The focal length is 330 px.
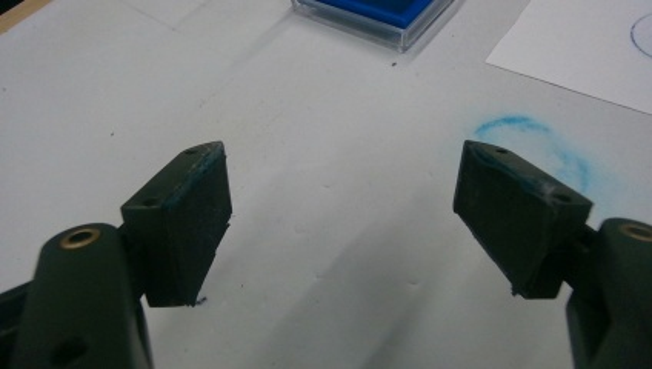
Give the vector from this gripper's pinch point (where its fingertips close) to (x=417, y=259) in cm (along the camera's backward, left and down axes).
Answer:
(-2.0, -3.0, 3.3)

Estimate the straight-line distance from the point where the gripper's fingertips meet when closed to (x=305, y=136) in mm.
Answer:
65

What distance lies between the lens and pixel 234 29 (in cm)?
22.5

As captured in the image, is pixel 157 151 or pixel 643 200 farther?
pixel 157 151

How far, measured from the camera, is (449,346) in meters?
0.112

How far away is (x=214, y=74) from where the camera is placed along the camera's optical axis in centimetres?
20.5

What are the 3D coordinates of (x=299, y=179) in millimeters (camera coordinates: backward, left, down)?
(-156, 13, -3)

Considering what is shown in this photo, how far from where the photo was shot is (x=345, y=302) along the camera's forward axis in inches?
4.92

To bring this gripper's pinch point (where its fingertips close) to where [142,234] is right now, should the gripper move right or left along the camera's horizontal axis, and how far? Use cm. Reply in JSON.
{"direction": "left", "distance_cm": 4.4}

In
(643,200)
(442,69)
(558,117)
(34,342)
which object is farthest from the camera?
(442,69)

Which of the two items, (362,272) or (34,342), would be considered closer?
(34,342)

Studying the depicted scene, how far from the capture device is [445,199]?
5.44 inches

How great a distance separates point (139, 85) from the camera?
0.214 meters

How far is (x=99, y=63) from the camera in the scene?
23.5 centimetres

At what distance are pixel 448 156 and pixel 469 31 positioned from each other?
3.34 inches

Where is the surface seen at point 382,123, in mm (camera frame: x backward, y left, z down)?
(-163, -27, -30)

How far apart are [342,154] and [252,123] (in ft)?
0.178

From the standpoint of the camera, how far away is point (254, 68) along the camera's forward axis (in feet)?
0.660

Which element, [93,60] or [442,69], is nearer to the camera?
[442,69]

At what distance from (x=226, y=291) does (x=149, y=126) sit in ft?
0.373

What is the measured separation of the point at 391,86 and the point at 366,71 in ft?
0.061

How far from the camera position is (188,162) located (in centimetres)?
8.8

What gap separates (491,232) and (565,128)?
0.289ft

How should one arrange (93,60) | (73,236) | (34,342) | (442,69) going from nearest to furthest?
1. (34,342)
2. (73,236)
3. (442,69)
4. (93,60)

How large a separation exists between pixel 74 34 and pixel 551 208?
0.336 m

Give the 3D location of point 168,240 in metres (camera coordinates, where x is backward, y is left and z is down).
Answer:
(-0.071, 0.034, 0.012)

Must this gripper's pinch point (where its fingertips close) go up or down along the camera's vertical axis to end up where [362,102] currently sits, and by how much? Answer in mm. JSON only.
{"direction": "up", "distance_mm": 38}
